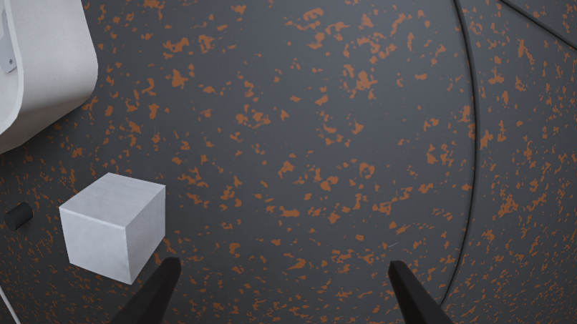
how far is the bin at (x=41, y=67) off the gripper line vertically in the hand cam
Answer in cm. A rough figure will do. Answer: 7 centimeters up.
Are your fingers closer to the block or the key? Answer: The block.
Operator check: the bin left or right of TCP? Answer: Left.
Figure out whether the cap lies left or right of the hand. Answer: Left.
Estimate how much forward motion is left before the fingertips draw level with the bin. Answer in cm. A rough figure will do. Answer: 3 centimeters.
